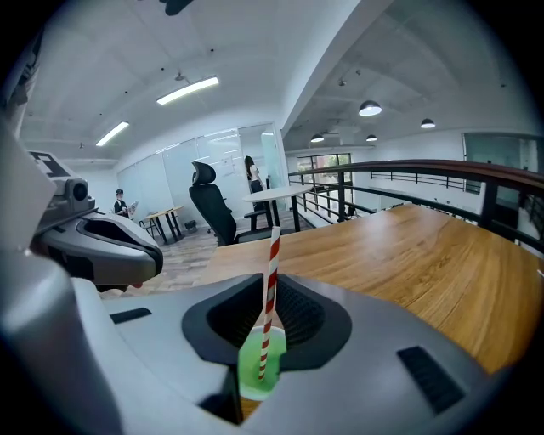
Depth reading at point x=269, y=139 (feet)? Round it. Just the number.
10

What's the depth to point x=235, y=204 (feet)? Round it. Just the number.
11

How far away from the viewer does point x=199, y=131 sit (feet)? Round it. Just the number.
9

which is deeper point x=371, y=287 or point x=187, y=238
point x=187, y=238

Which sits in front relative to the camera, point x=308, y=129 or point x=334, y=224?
point x=334, y=224

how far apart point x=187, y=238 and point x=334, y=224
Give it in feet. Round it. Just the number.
11

